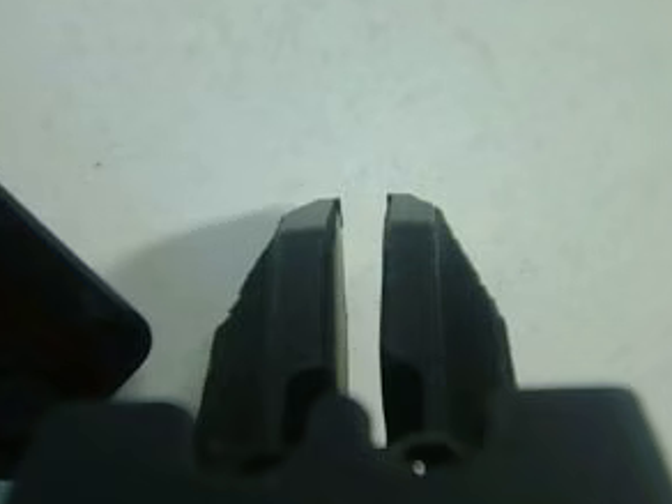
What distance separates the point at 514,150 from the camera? About 15 cm.
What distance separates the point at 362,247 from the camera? About 14 cm.
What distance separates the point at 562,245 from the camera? About 16 cm.
